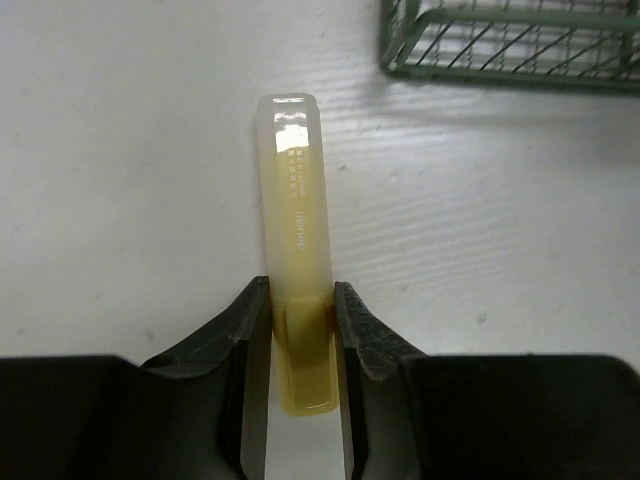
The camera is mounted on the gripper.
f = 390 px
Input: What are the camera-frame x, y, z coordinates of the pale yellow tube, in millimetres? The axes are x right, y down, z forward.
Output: (-11, -23, 139)
